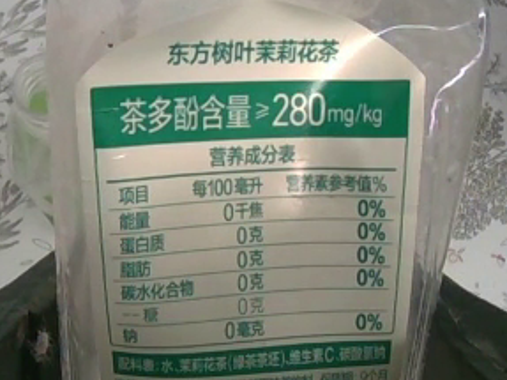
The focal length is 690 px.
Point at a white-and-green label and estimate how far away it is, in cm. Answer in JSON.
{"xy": [249, 136], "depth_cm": 8.5}
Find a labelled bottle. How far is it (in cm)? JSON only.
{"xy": [265, 4], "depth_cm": 8.3}
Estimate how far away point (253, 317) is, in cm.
9.0
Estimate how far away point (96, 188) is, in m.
0.084
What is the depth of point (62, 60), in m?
0.085
